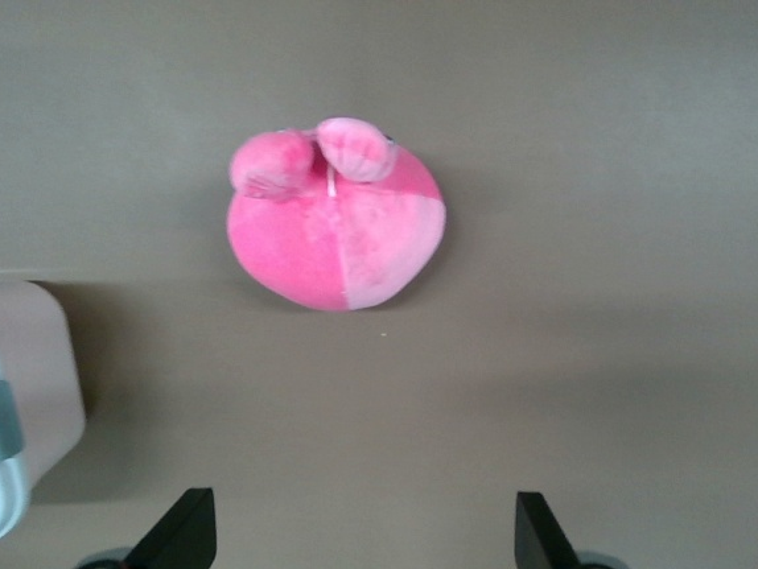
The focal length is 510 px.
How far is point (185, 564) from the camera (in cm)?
13.0
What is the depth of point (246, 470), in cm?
58.5
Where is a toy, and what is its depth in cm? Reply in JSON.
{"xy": [336, 231], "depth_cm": 39.1}
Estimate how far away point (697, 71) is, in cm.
49.5
